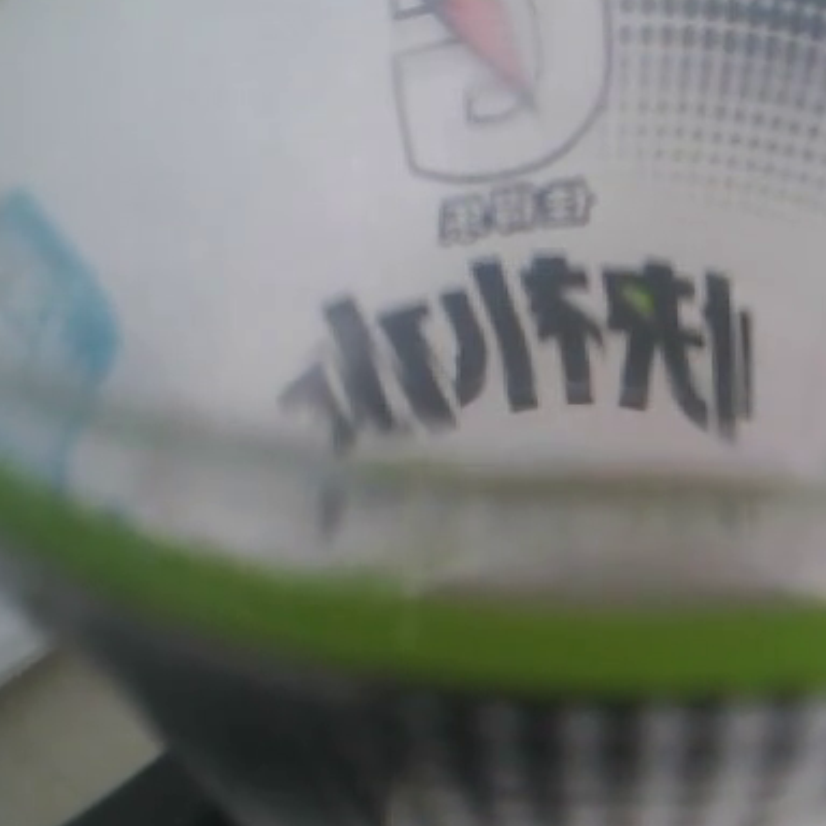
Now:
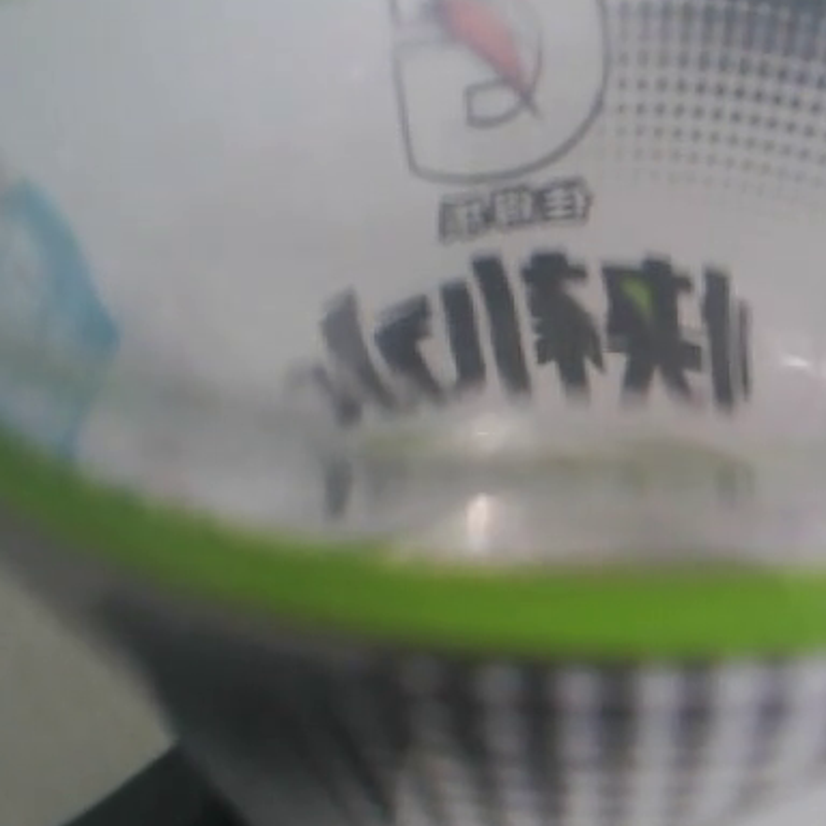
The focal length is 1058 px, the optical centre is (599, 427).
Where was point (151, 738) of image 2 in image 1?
out of view
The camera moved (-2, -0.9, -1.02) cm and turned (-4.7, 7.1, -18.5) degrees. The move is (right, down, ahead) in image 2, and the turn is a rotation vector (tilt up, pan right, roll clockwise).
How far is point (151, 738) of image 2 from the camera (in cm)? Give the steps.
In image 1: out of view, so can't triangulate
Depth by eye ≈ 16.5 cm
